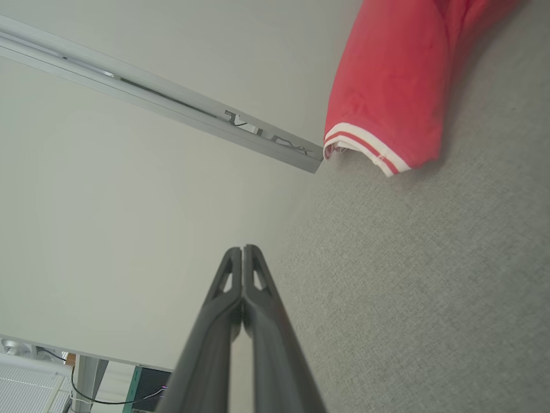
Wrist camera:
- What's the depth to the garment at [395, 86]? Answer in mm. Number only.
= 229
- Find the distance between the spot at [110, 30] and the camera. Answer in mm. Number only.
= 548
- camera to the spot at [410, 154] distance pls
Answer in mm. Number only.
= 213
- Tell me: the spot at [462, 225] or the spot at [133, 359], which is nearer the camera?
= spot at [462, 225]
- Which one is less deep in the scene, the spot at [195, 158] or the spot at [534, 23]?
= spot at [534, 23]
